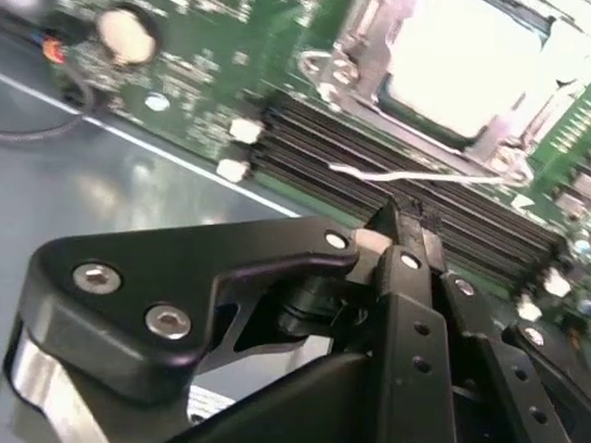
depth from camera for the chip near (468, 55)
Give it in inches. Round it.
The camera is 7 inches from the chip near (468, 55).

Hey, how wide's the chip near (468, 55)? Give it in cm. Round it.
Just about 5 centimetres.

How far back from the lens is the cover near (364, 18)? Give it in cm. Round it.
About 17 centimetres from the camera.

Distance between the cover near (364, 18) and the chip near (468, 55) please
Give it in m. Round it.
Around 0.04 metres.

